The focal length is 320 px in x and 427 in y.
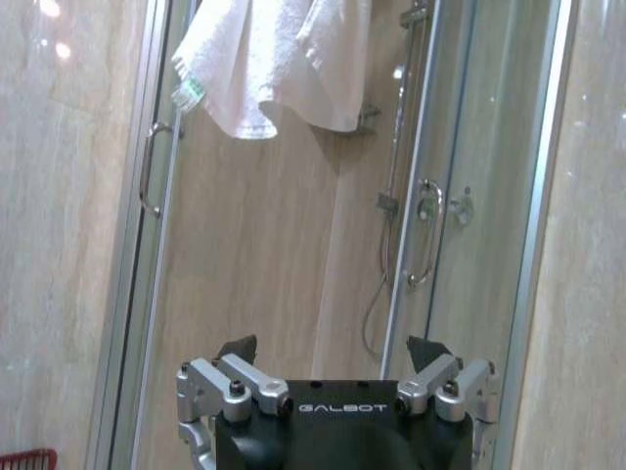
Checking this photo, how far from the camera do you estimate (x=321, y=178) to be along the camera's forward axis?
4.886ft

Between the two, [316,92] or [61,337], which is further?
[61,337]

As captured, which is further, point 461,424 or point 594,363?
point 594,363

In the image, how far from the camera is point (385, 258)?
121.5cm

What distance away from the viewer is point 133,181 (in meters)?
0.99

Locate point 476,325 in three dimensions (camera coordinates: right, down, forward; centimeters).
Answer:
(43.2, 17.3, 85.2)

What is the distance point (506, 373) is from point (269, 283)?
90.8 centimetres

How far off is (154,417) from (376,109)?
4.056ft

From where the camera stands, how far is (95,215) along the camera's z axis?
1.00 meters

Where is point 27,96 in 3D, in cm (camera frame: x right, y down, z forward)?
(-81.8, -30.4, 89.7)

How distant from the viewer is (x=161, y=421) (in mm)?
1168

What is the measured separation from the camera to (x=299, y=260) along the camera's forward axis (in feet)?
4.77

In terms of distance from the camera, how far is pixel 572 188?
2.387ft

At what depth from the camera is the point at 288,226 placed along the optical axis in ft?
4.63

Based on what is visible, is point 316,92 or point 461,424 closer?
point 461,424

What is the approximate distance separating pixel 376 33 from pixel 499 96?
72.5cm

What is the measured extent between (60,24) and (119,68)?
0.519 feet

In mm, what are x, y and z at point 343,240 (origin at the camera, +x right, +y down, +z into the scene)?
(126, 2, 1460)

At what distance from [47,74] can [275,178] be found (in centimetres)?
76.7

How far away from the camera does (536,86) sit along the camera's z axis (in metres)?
0.81

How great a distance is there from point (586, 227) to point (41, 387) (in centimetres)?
150.6

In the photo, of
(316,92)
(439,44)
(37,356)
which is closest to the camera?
(316,92)

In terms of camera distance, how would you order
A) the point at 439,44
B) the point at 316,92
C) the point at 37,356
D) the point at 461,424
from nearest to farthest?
the point at 461,424 < the point at 316,92 < the point at 439,44 < the point at 37,356
